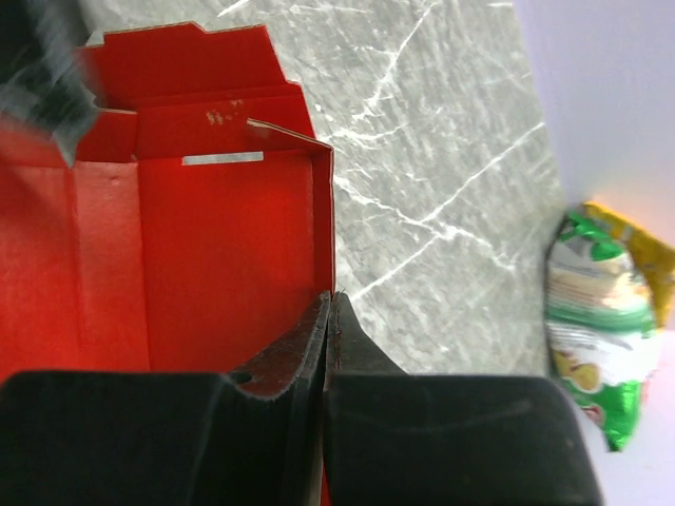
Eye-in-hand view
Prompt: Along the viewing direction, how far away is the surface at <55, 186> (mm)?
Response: I'd estimate 155 millimeters.

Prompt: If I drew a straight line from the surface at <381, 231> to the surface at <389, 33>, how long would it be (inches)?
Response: About 5.8 inches.

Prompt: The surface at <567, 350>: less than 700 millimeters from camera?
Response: yes

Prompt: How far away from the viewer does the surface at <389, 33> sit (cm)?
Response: Depth: 30.7 centimeters.

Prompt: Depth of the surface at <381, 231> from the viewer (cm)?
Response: Maybe 30.2 centimeters.

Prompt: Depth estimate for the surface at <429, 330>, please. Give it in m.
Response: Depth: 0.349 meters.

